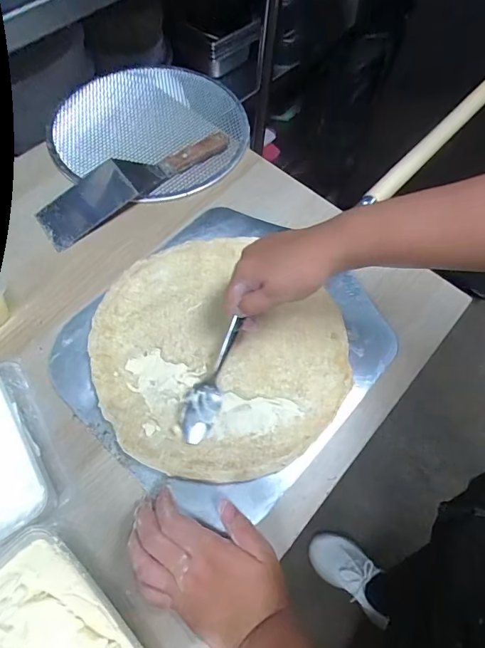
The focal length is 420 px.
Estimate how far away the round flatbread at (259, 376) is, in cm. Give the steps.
Edges: (88, 355), (349, 355)
True size: about 29.1 cm
Size in pixels = 349 - 88 = 261 px
Depth = focal length * true size / size in pixels = 420 * 29.1 / 261 = 46.8 cm
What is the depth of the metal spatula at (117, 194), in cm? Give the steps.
Edges: (49, 238), (221, 131)
True size: about 27.3 cm
Size in pixels = sqrt((221 - 49)^2 + (238 - 131)^2) = 203 px
Depth = focal length * true size / size in pixels = 420 * 27.3 / 203 = 56.5 cm
